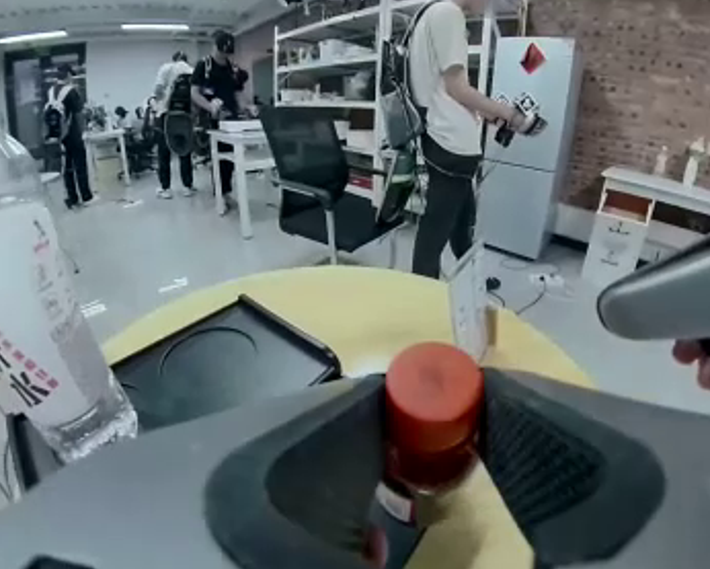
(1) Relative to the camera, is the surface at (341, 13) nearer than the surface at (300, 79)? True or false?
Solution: true
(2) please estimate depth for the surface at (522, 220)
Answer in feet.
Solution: 13.4 ft
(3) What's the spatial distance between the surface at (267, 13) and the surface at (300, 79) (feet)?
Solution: 13.6 ft
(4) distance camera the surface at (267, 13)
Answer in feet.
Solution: 27.6 ft
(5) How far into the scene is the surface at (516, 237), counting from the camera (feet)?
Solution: 14.0 ft
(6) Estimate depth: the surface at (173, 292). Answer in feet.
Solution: 12.6 ft
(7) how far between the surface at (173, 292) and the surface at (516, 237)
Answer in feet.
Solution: 15.7 ft
